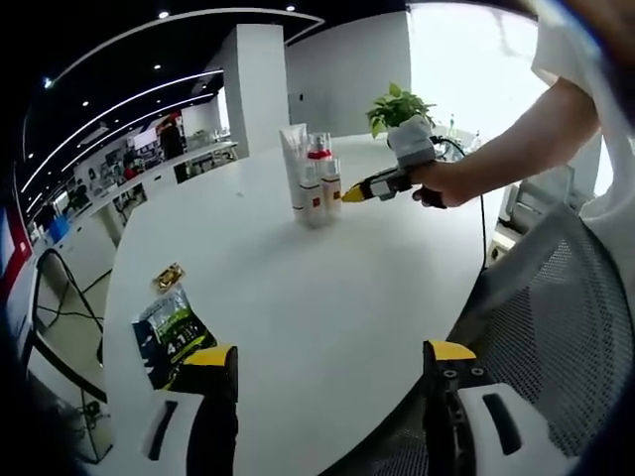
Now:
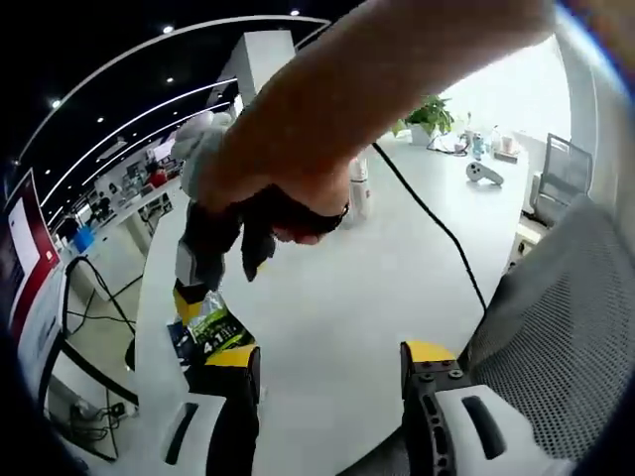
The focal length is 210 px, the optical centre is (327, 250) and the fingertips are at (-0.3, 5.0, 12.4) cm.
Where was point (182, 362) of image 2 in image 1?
[146, 363]
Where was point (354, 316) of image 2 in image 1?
[326, 316]
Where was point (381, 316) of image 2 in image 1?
[353, 317]
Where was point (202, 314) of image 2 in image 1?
[167, 314]
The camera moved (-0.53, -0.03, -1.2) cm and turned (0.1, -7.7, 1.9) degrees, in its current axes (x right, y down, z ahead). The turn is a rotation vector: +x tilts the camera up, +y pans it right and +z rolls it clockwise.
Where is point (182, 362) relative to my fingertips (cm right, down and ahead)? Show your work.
Match in image 1: (146, 363)
Lens distortion: too large to triangulate
Depth ≈ 20.0 cm
Right of the camera ≈ -19.4 cm
Down from the camera ≈ 15.0 cm
Offset = (right, down, depth) - fingertips = (-19.4, 15.0, 20.0) - (-0.3, 5.0, 12.4) = (-19.1, 10.0, 7.6) cm
Between the fingers? no
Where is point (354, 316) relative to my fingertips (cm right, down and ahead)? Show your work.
Match in image 1: (326, 316)
Lens distortion: small
With the camera's turn undone = (326, 316) rotated by (-0.1, 7.7, -1.9) degrees = (357, 317)
Shift in x = 357 - 354 = 3 px, too small to triangulate
Depth ≈ 23.7 cm
Right of the camera ≈ 3.2 cm
Down from the camera ≈ 7.8 cm
Offset = (right, down, depth) - fingertips = (3.2, 7.8, 23.7) - (-0.3, 5.0, 12.4) = (3.5, 2.8, 11.3) cm
Between the fingers? no
